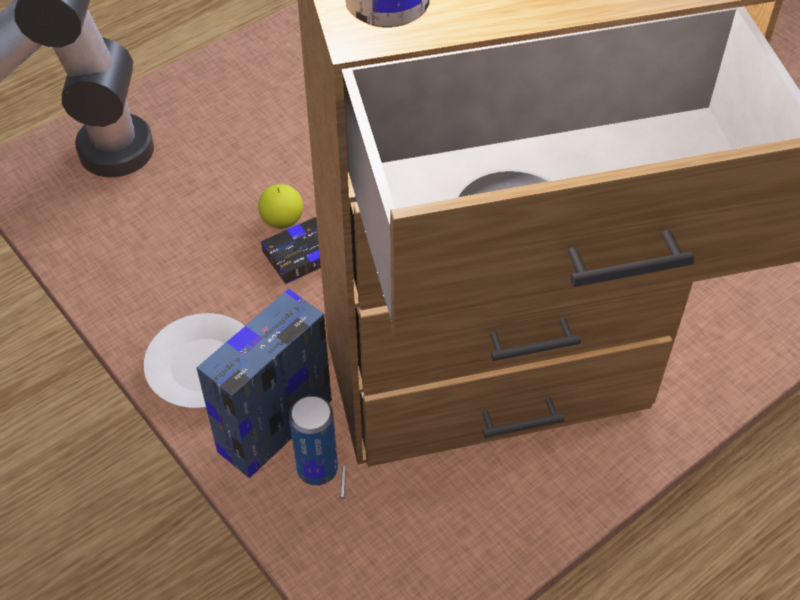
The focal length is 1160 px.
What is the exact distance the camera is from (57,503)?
7.287 ft

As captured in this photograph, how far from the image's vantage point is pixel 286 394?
56.07 inches

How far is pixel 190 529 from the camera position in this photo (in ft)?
7.176

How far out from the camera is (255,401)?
4.494 ft

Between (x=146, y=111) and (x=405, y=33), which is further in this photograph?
(x=146, y=111)

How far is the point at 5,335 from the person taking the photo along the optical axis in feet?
8.092

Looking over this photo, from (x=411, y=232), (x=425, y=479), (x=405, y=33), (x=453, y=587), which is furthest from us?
(x=425, y=479)

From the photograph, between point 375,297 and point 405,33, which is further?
point 375,297

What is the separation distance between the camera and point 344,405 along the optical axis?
1.514m

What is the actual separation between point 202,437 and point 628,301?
58.0 cm

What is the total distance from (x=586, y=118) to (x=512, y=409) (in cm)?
44.4

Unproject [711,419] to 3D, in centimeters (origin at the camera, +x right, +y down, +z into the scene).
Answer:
(41.1, 15.8, 152.3)

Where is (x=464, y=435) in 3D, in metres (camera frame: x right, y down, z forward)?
(0.082, 0.172, 1.464)

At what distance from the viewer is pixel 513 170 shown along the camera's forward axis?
41.93 inches

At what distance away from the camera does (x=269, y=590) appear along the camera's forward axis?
2112 mm

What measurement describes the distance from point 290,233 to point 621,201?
848mm

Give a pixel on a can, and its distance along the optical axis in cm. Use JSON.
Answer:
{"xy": [314, 440], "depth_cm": 137.3}

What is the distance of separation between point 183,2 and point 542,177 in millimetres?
2325
